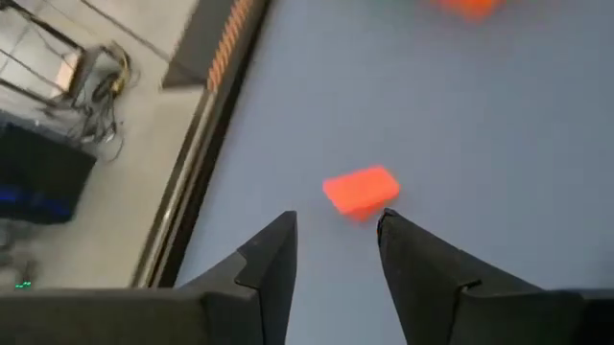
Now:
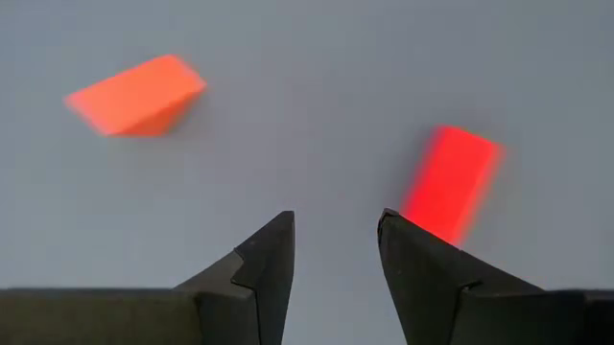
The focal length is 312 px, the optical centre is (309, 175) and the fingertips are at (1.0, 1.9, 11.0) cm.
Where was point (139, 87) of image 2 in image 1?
[363, 184]
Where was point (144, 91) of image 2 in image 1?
[366, 187]
